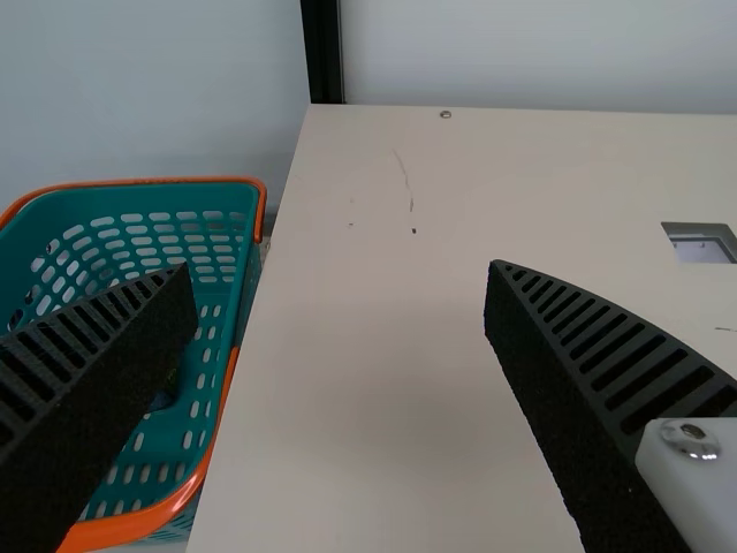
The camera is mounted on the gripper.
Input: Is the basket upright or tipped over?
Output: The basket is upright.
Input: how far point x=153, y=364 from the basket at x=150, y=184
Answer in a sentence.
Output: The direct distance between point x=153, y=364 and the basket at x=150, y=184 works out to 0.488 meters.
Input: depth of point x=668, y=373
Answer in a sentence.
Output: From the viewpoint of this photo, point x=668, y=373 is 0.078 meters away.
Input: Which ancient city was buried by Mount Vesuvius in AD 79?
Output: Pompeii
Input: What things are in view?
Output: A plastic basket with an orange rim, a pale tabletop with a small cutout, a pale wall with a dark vertical strip, and the gripper's two ribbed black fingers.
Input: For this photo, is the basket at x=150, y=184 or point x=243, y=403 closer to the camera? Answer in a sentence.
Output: For the basket at x=150, y=184 versus point x=243, y=403, closer to the camera is point x=243, y=403.
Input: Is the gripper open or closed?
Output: It's open.
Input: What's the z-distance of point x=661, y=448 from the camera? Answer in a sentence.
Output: The camera's distance to point x=661, y=448 comes out to 0.062 meters.
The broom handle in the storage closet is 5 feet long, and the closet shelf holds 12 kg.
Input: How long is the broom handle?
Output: The broom handle is 5 feet long.
